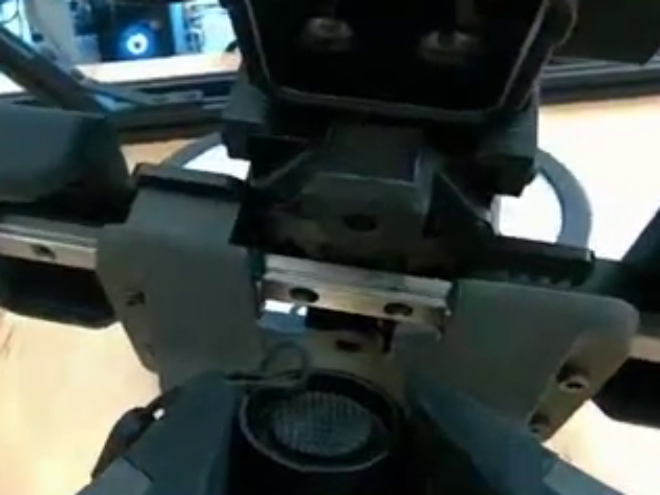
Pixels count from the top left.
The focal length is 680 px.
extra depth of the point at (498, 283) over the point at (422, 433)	4.5 cm
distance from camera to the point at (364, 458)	8.6 cm
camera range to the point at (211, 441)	7.7 cm
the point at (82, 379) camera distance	26.3 cm
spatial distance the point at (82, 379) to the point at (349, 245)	16.9 cm
